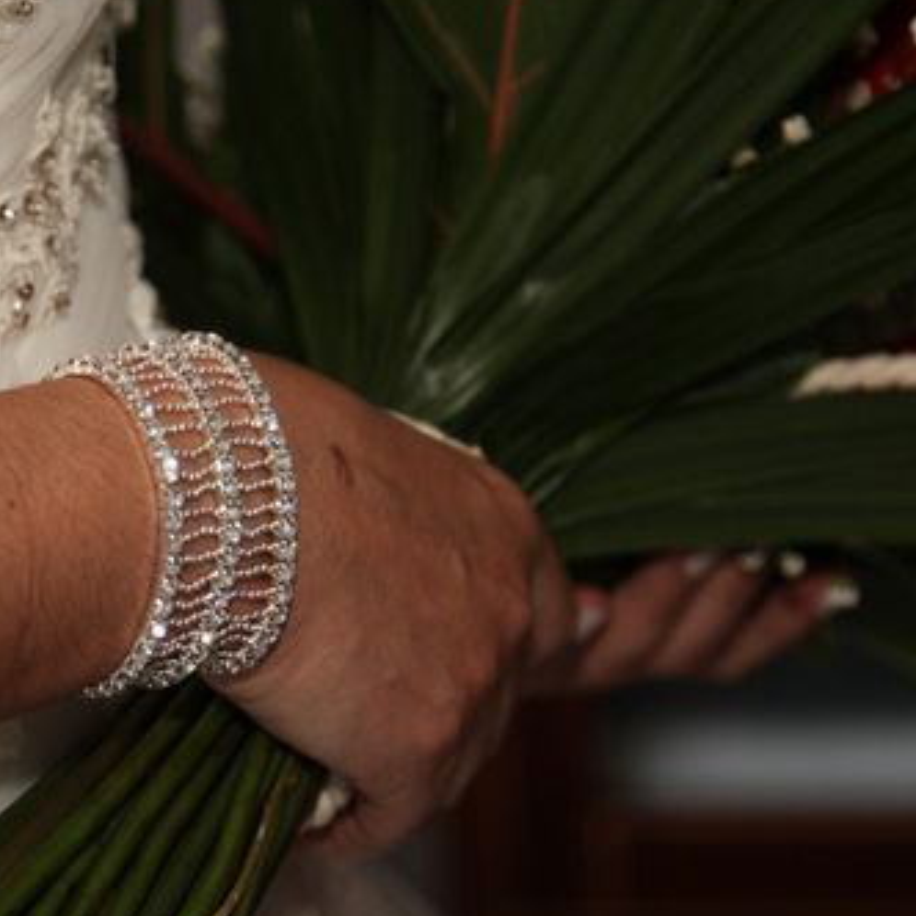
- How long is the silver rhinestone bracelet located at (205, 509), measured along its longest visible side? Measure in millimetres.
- Around 62 millimetres, longest side.
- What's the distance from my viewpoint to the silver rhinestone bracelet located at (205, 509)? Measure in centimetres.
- About 63.5 centimetres.
